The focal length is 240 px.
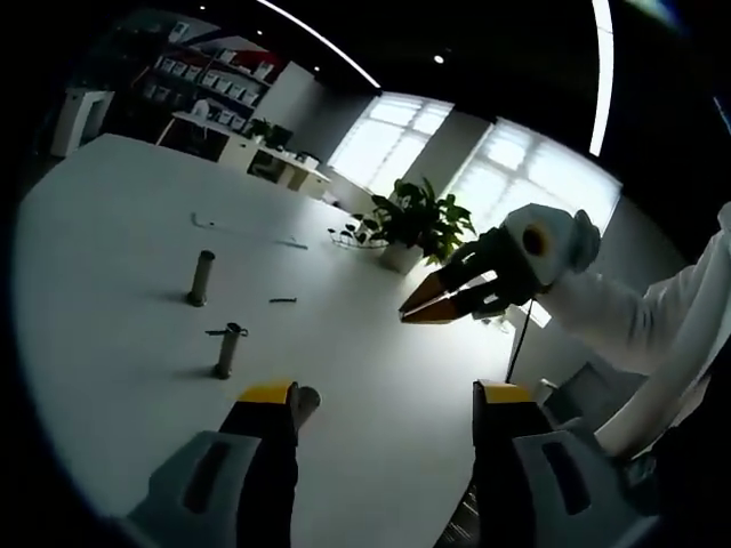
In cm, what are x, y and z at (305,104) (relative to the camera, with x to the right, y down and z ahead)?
(-174.2, -403.9, 436.6)

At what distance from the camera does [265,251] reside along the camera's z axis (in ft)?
1.431

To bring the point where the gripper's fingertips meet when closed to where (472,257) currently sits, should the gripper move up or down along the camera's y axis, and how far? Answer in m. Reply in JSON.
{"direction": "up", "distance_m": 0.079}

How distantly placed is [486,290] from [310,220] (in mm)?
716

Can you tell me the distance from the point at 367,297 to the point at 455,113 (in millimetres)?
3260

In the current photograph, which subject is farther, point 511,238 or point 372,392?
point 372,392

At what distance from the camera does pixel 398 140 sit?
3272 mm

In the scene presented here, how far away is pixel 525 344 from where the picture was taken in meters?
1.984

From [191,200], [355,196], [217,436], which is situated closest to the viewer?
[217,436]

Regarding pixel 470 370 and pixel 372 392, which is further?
pixel 470 370

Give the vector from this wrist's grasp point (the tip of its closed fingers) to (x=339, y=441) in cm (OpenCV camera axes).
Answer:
(-4.4, 10.4, 8.4)

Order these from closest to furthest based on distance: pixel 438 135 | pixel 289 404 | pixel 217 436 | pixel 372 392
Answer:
pixel 217 436 → pixel 289 404 → pixel 372 392 → pixel 438 135

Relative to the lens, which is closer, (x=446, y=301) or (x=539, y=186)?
(x=446, y=301)

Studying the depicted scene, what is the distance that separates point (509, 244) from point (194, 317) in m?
0.338

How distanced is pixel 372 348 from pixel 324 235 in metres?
0.479

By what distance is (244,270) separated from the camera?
34.6 centimetres

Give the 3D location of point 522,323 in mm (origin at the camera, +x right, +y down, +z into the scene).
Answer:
(1373, 438, 2031)

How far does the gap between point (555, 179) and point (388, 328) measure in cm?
262.4

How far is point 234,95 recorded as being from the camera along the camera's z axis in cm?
317.0

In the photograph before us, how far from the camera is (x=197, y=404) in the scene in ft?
0.453

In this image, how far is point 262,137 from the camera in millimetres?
2608

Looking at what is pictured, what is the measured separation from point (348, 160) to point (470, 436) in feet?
13.978

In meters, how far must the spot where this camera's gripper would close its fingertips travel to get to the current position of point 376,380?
0.221

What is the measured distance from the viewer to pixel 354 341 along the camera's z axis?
372 millimetres

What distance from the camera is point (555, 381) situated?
1735 millimetres

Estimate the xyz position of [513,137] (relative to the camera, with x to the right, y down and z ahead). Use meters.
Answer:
(1.588, -1.684, 2.219)

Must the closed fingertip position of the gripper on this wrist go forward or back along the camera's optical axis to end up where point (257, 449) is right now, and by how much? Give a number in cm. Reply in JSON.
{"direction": "back", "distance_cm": 6.0}
